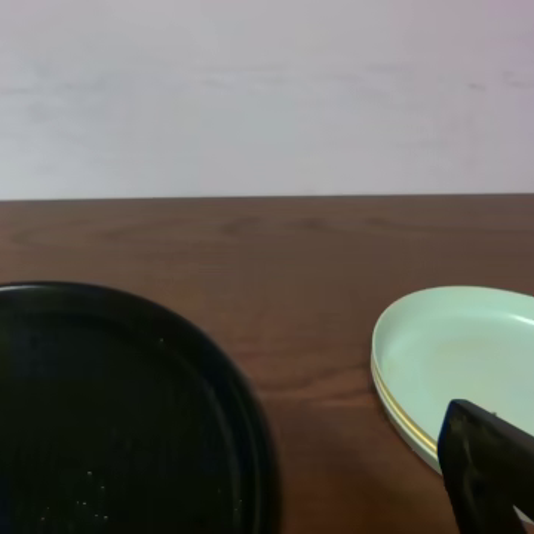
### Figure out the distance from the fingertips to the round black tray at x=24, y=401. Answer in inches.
Something like 11 inches.

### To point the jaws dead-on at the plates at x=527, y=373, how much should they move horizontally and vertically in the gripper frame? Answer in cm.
The alignment correction needed for the plates at x=527, y=373 in the gripper frame is 23 centimetres right and 14 centimetres down.

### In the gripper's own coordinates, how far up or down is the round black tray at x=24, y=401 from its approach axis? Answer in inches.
For the arm to point straight at the round black tray at x=24, y=401, its up/down shift in the gripper frame is 6 inches down.

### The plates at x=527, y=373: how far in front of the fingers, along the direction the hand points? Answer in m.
Approximately 0.20 metres.

